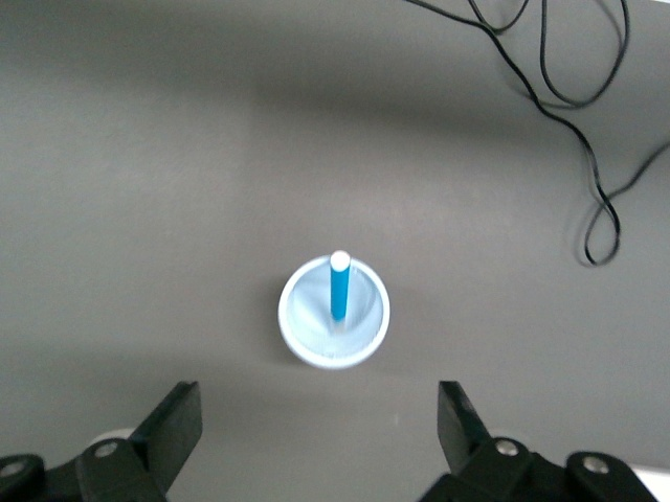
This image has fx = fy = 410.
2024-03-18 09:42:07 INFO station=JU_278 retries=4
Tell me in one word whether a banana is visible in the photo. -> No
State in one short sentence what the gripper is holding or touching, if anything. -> The gripper is not holding or touching anything.
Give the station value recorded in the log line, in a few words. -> The station is JU_278.
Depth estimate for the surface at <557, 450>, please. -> Approximately 17.2 inches.
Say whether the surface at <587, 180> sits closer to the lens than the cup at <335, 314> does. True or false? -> False.
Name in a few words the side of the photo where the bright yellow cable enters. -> The cable is black, not yellow.
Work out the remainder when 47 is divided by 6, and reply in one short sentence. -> The remainder is 5.
